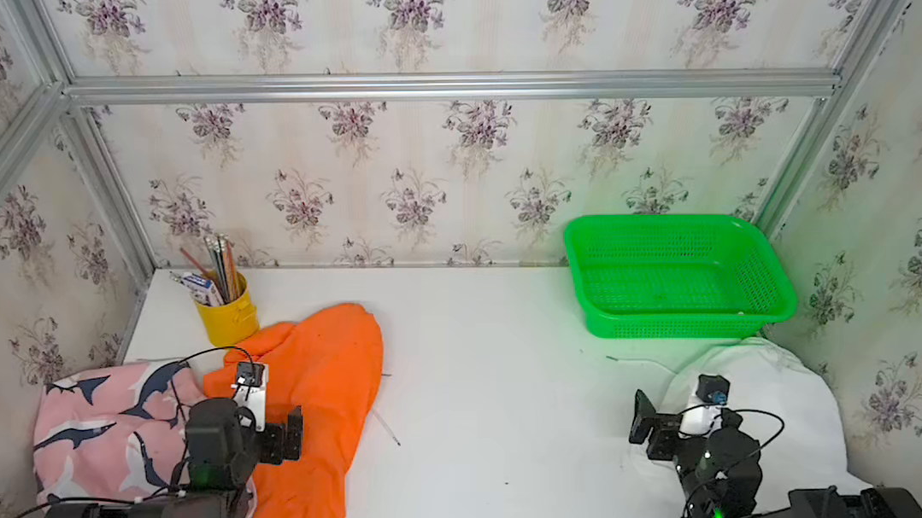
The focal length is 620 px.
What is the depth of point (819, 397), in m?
1.02
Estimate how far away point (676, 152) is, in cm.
110.6
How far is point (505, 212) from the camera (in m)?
1.19
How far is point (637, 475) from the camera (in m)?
0.96
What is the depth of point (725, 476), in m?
0.69
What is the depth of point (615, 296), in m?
1.19
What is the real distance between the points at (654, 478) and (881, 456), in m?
0.34
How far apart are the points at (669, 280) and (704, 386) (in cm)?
46.6
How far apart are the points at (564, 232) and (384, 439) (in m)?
0.53
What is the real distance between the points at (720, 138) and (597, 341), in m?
0.41
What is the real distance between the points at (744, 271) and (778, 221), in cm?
10.7
